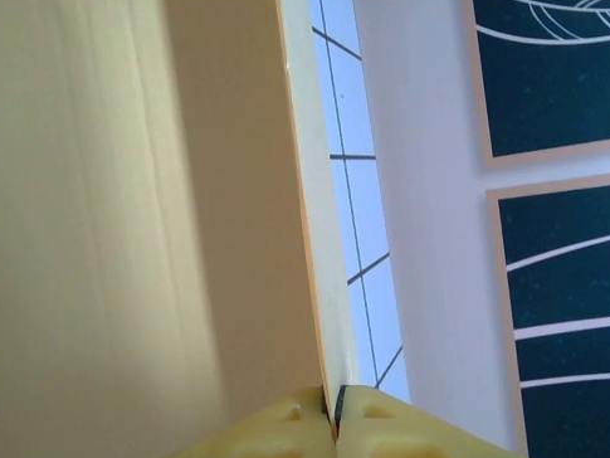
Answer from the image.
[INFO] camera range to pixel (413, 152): 53 centimetres
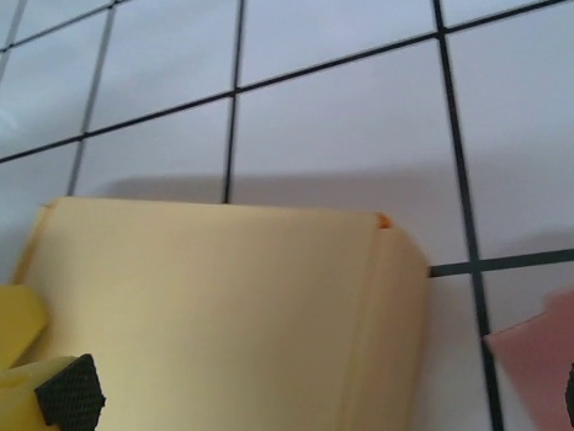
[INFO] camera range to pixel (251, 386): 14 centimetres
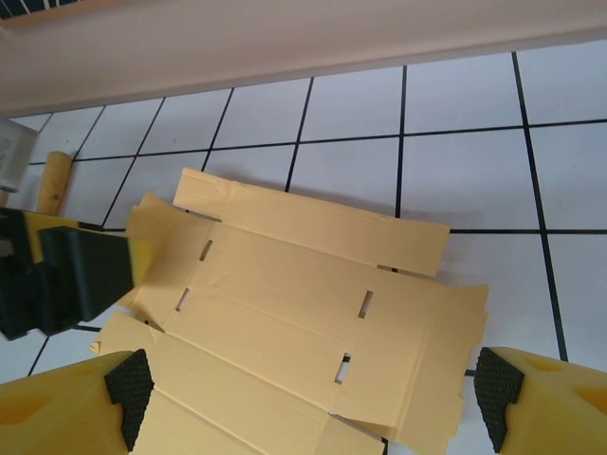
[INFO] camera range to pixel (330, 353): 26 centimetres
